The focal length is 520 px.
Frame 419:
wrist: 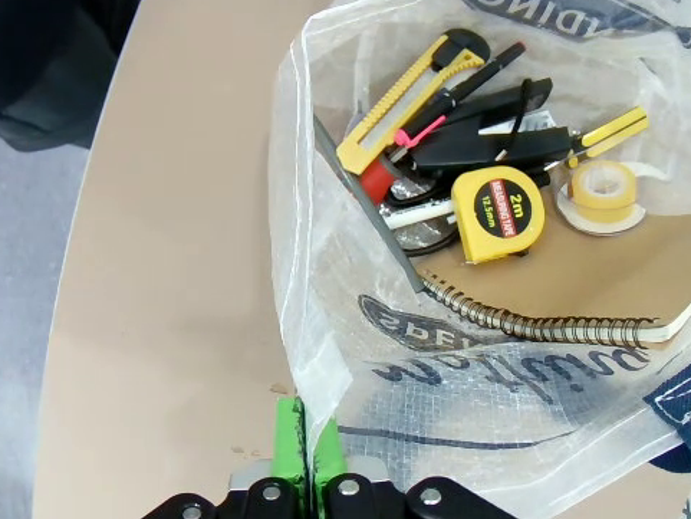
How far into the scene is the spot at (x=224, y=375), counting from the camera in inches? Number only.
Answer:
14.8
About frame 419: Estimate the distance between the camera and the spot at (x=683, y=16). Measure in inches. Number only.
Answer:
8.1
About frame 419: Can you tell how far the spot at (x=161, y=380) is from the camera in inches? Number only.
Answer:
14.8
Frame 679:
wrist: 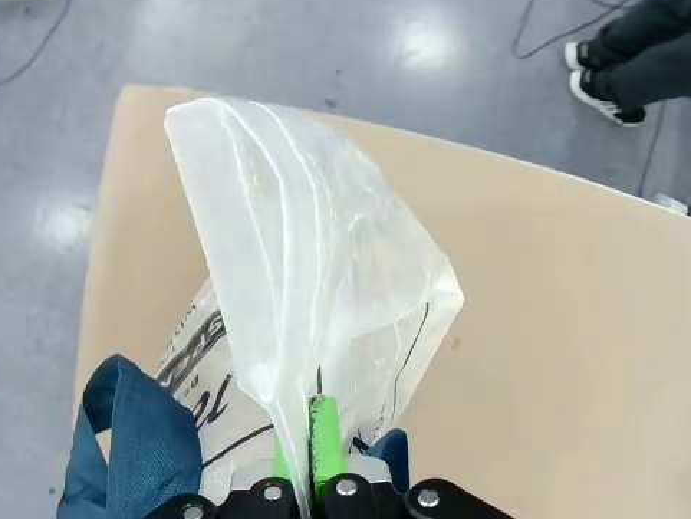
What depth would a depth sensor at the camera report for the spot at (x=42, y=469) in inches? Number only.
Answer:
55.5
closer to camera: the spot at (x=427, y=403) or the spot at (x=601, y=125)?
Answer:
spot at (x=427, y=403)
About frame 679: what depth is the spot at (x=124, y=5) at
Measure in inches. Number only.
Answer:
52.5
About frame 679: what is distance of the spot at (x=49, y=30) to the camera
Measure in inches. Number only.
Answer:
52.3
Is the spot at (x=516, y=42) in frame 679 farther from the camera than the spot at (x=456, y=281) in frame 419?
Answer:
Yes.
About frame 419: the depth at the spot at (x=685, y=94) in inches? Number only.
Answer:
10.8
